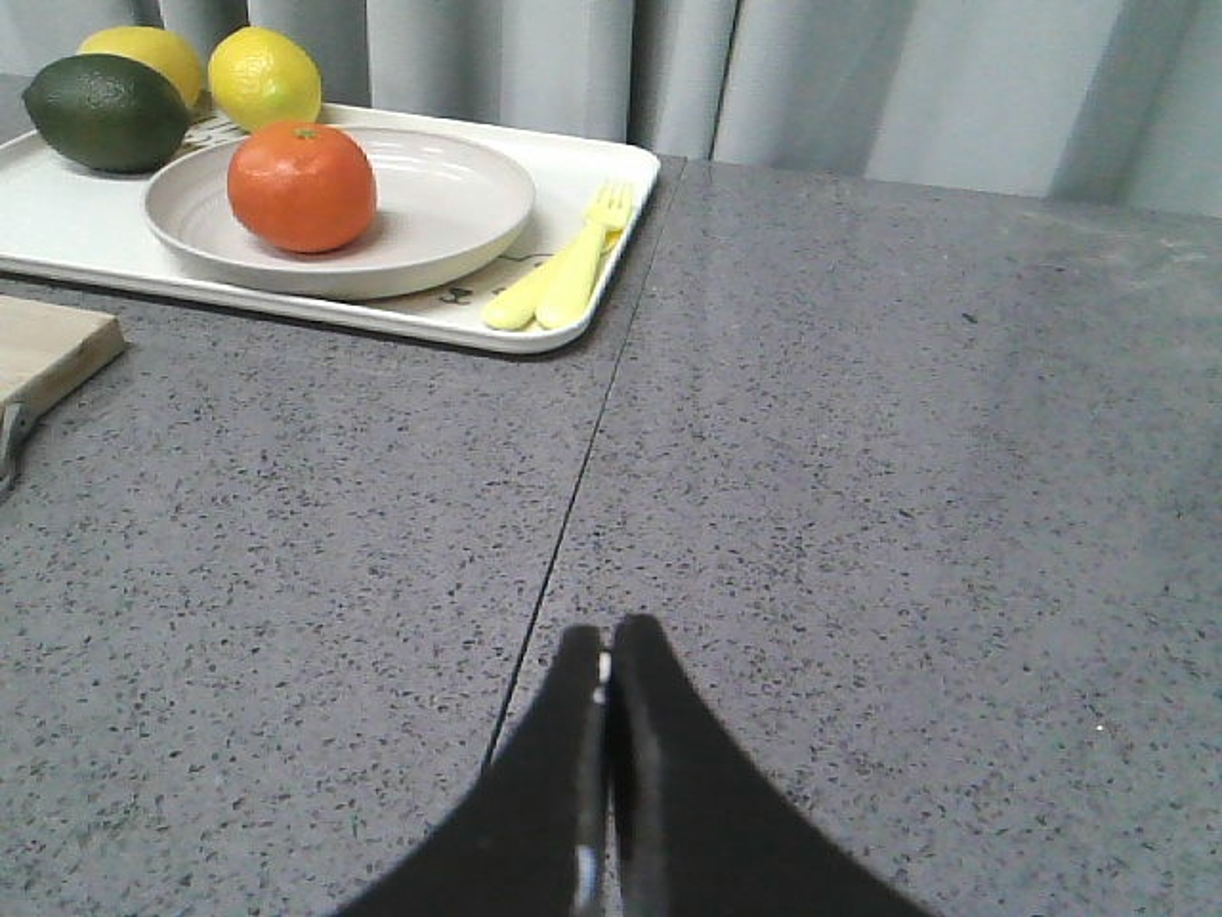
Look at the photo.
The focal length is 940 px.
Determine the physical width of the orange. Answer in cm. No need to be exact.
approx. 7 cm
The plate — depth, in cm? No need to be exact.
approx. 56 cm
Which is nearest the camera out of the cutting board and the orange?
the cutting board
